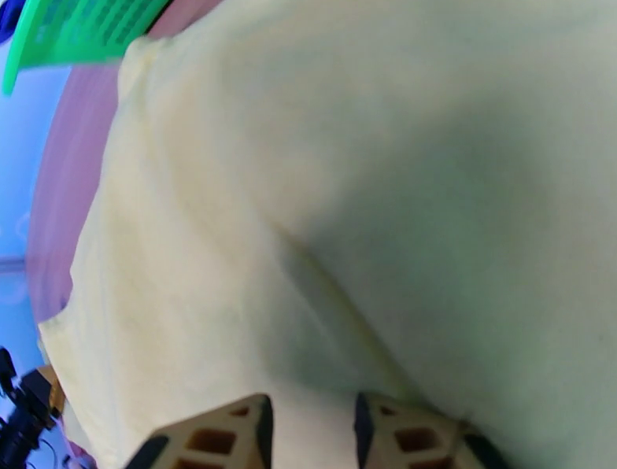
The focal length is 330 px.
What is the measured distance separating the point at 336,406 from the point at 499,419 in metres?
0.050

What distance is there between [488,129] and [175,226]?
0.391 feet

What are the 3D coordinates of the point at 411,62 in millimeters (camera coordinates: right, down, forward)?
(28, -47, 79)

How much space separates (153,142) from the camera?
138 millimetres

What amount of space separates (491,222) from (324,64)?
6.8cm

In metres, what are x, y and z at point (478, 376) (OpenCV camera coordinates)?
(0.044, 0.037, 0.071)

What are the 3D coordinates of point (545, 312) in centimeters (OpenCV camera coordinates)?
(5.6, 1.8, 6.1)

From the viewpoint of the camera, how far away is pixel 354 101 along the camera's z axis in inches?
3.50

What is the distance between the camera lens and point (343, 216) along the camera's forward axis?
0.303 ft

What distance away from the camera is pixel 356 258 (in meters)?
0.091

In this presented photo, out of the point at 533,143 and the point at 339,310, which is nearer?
the point at 533,143

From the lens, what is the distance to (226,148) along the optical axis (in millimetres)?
115

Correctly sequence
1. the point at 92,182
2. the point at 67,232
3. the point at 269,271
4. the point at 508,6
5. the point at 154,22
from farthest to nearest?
1. the point at 67,232
2. the point at 92,182
3. the point at 154,22
4. the point at 269,271
5. the point at 508,6

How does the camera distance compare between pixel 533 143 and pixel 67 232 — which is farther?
pixel 67 232

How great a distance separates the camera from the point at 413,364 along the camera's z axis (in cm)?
8.1

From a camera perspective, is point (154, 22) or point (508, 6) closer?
point (508, 6)

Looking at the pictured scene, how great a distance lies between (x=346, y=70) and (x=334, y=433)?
0.114 meters

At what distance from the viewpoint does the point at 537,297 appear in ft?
0.206

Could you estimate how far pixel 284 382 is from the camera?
0.337 ft

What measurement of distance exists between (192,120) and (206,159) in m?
0.021

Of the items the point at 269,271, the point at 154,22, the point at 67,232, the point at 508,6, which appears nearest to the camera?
the point at 508,6

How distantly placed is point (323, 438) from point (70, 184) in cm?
32.3

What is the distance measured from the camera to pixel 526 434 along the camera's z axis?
6.1cm
